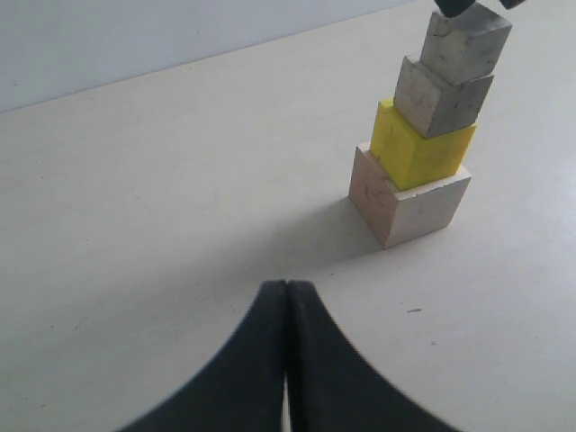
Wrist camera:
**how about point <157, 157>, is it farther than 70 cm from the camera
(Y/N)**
N

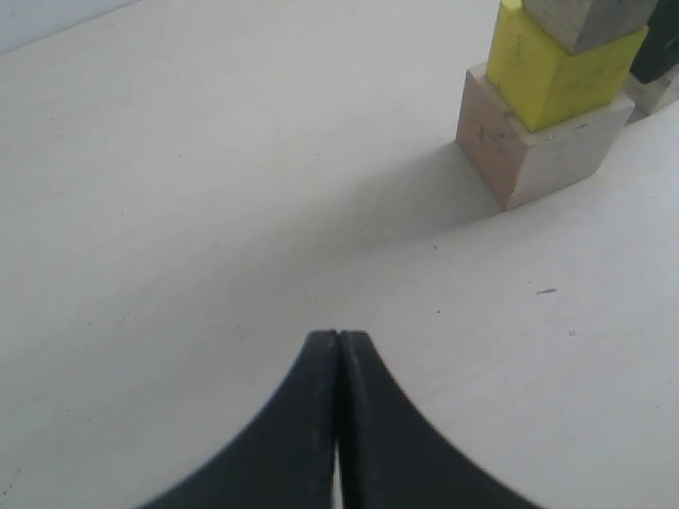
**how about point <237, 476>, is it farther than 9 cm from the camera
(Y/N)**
N

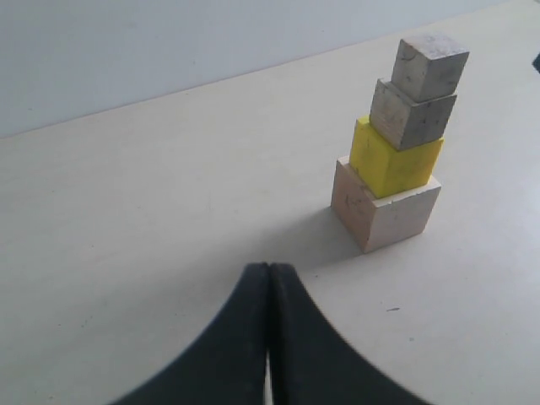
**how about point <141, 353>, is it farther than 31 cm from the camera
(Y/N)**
Y

